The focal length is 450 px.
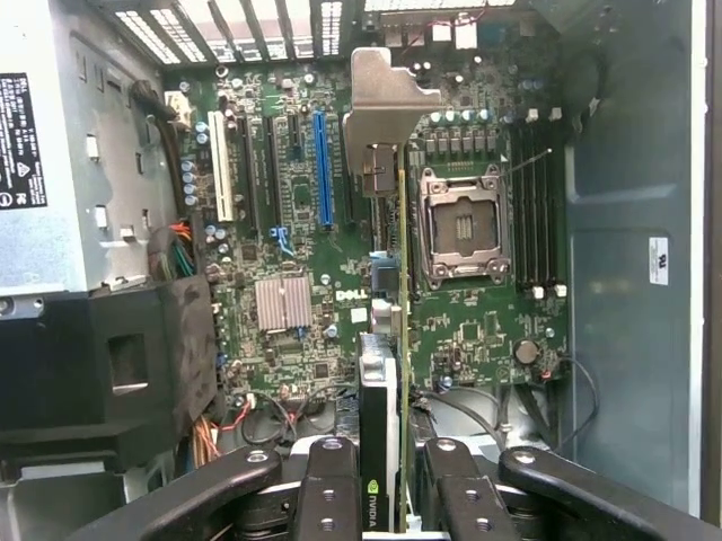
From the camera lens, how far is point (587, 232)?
14.16 inches

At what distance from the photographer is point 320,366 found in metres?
0.385

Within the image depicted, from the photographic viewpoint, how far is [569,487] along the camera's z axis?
88 mm

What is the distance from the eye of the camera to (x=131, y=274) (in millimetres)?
274

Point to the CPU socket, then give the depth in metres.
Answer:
(461, 224), 0.379 metres

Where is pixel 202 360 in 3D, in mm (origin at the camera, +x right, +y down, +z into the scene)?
(-114, 61, 322)

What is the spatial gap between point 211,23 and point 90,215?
14.9cm

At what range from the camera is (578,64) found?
347 mm

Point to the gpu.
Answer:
[382,395]

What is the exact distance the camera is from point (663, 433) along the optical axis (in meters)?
0.286

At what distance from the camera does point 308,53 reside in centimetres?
34.6

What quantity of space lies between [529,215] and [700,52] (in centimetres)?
16.8

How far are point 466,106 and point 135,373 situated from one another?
317 mm

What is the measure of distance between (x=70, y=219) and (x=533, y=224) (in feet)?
1.106

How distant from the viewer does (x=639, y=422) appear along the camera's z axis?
1.024ft

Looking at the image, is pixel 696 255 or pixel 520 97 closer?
pixel 696 255

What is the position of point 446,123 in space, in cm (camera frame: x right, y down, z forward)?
(7.2, -12.8, 37.1)

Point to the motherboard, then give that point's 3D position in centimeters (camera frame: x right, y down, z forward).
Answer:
(281, 237), at (-6.3, -3.1, 35.9)

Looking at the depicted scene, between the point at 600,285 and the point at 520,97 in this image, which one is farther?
the point at 520,97

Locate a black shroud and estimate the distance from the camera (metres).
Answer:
(124, 362), 0.243 metres

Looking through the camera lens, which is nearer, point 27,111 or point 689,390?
point 27,111
